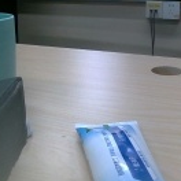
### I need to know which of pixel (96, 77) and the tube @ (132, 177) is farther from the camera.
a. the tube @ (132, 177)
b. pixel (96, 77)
b. pixel (96, 77)

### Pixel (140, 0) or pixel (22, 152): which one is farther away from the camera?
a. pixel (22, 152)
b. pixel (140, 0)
b. pixel (140, 0)

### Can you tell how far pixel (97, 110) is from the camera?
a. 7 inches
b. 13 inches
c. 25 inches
b. 13 inches

